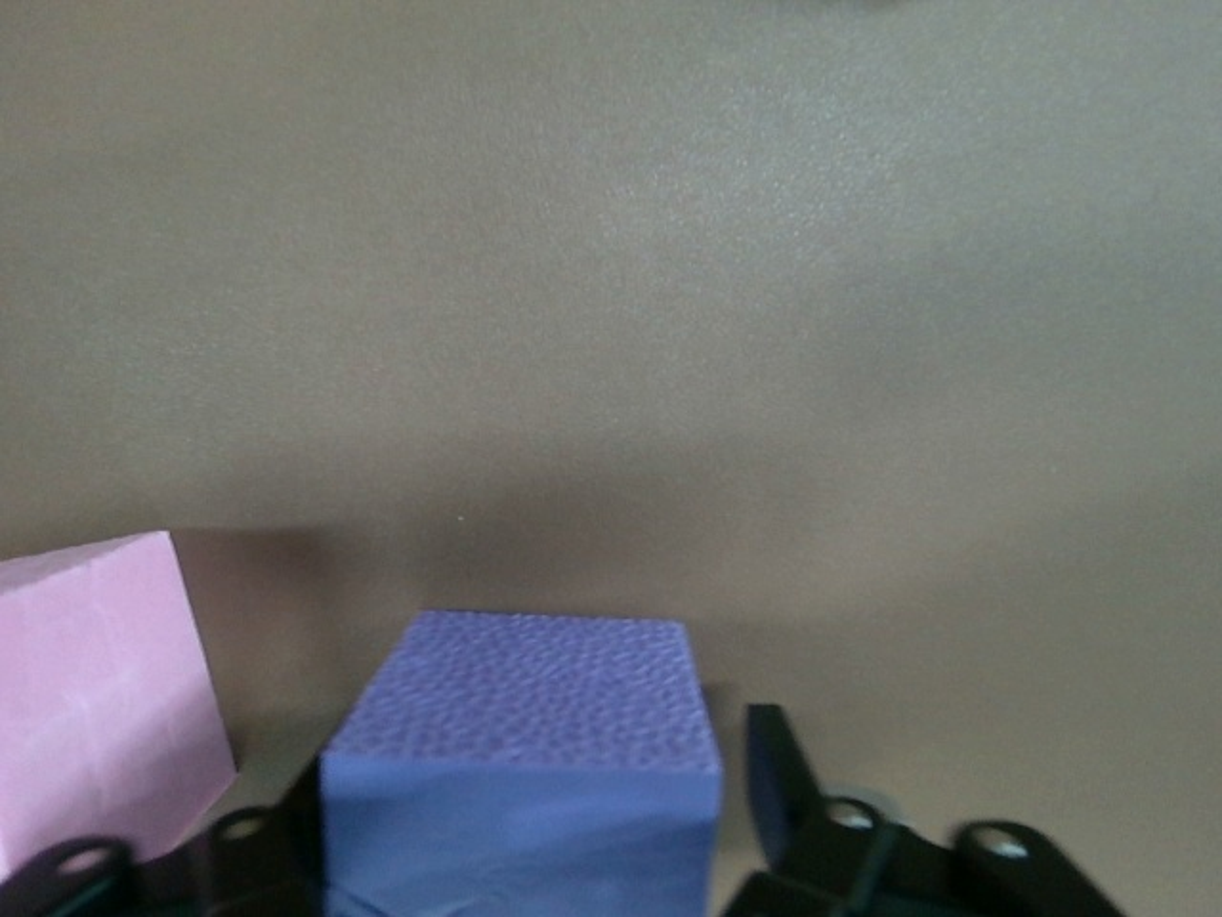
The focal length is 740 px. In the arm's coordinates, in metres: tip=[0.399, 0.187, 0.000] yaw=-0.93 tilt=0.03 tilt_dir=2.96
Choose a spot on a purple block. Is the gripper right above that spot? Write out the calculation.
Purple block: at (522, 755)
Spot straight below the gripper: (566, 730)
Offset right in the picture ≈ -0.002 m
Offset up in the picture ≈ 0.023 m (as if seen from straight overhead; perspective puts the point's pixel below the landing spot)
Picture right, in the arm's axes = (cos(yaw), sin(yaw)) = (cos(-0.93), sin(-0.93)) = (0.598, -0.802)
Picture up, in the arm's axes = (-sin(yaw), cos(yaw)) = (0.802, 0.598)
Move = offset right × picture right + offset up × picture up = -0.002 × (0.598, -0.802) + 0.023 × (0.802, 0.598) = (0.017, 0.015) m
Goal = tip + move = (0.399, 0.187) + (0.017, 0.015) = (0.416, 0.202) m
Distance to move = √(0.017² + 0.015²) = 0.023 m
Lined up (within 0.02 m)? 0.023 ≥ 0.02, so no
